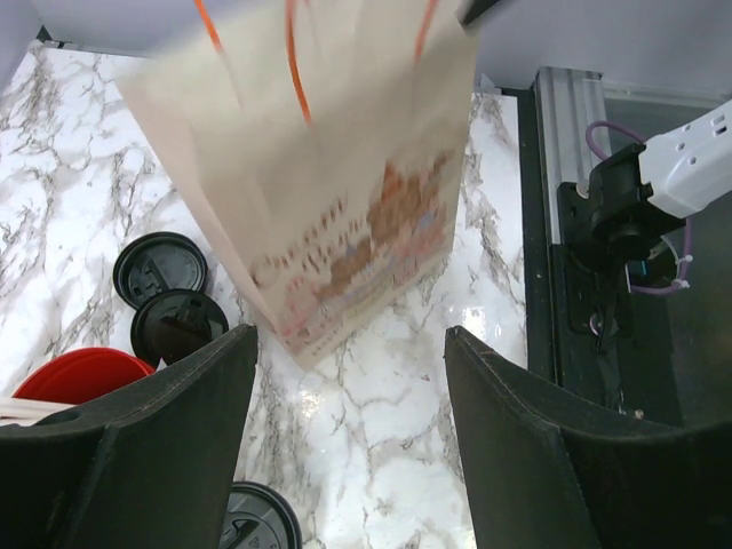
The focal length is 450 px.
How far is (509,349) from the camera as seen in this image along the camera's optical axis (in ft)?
1.592

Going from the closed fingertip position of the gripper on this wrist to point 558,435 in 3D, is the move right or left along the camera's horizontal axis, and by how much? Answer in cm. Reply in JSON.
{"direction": "right", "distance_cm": 3.3}

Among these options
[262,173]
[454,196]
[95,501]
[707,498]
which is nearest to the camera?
[707,498]

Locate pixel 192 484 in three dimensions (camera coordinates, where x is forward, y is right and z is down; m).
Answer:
(0.096, -0.038, 0.044)

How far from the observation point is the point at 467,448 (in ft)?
0.391

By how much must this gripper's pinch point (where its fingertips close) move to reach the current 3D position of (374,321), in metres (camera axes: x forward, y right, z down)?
(0.343, 0.012, 0.027)

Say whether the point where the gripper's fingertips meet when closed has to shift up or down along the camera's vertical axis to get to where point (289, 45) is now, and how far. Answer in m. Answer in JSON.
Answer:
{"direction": "up", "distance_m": 0.128}

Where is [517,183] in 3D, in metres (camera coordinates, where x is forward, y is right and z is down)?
(0.576, 0.192, -0.124)

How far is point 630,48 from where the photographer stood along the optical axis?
0.610 metres

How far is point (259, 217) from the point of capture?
23.5 centimetres

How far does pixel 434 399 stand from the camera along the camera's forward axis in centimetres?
46.1

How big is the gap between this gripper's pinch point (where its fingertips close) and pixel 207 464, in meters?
0.060

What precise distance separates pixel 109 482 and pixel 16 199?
62.8cm

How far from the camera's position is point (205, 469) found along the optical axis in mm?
103

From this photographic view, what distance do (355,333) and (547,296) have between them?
22.8 centimetres

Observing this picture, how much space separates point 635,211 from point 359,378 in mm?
307

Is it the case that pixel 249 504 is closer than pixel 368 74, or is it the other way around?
pixel 368 74

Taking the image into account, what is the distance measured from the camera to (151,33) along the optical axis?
661 mm

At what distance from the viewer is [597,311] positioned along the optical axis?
500 millimetres

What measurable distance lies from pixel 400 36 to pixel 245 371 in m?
0.186

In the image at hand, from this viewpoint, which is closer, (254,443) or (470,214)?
(254,443)

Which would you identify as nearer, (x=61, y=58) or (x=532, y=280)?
(x=532, y=280)

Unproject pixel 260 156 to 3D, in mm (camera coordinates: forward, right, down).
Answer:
(208, -51, -58)

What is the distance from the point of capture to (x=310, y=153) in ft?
0.752

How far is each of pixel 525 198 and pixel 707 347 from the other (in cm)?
26.3

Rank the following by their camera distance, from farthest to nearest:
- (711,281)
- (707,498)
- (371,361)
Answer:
(711,281) > (371,361) > (707,498)
